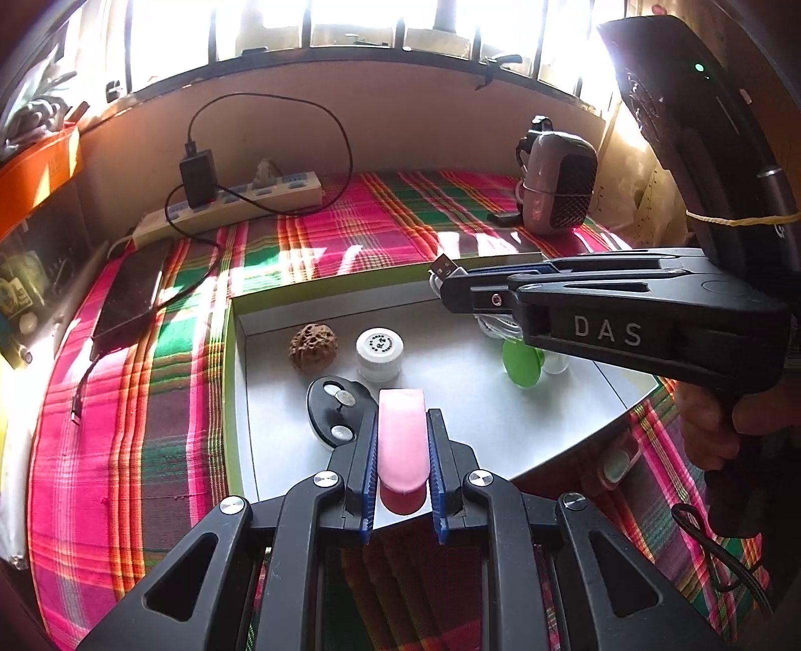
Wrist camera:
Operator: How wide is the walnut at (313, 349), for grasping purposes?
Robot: 0.029 m.
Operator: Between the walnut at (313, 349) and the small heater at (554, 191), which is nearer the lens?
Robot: The walnut.
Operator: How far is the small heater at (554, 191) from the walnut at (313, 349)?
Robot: 0.302 m.
